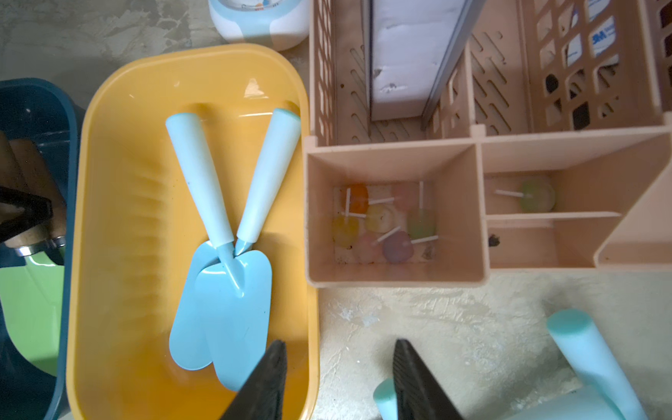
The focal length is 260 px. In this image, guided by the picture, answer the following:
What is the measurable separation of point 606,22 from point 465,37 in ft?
0.322

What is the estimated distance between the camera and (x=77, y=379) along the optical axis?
16.5 centimetres

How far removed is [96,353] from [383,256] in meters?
0.210

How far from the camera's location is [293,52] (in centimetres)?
24.5

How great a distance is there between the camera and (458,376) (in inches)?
7.74

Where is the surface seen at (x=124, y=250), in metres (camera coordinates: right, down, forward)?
(-0.165, 0.029, 0.203)

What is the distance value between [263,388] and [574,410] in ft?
0.634

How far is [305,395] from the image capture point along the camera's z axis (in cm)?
15.1

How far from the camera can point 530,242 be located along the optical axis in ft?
0.606

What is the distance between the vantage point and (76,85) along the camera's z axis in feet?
0.907

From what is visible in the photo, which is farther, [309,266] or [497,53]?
[497,53]

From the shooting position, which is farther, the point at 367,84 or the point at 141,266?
the point at 141,266

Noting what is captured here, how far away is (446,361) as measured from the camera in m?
0.199

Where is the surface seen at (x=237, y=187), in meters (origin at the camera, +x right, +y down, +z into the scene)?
(-0.089, -0.018, 0.235)

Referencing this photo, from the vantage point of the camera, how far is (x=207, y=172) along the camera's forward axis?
21.1cm

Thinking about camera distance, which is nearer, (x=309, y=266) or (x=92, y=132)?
(x=309, y=266)

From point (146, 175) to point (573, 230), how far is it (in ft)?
1.079

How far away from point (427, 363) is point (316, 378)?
10.2 cm

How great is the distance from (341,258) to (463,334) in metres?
0.110

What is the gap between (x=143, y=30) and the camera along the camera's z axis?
0.274m

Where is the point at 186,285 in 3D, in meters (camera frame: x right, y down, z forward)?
(-0.124, 0.059, 0.214)
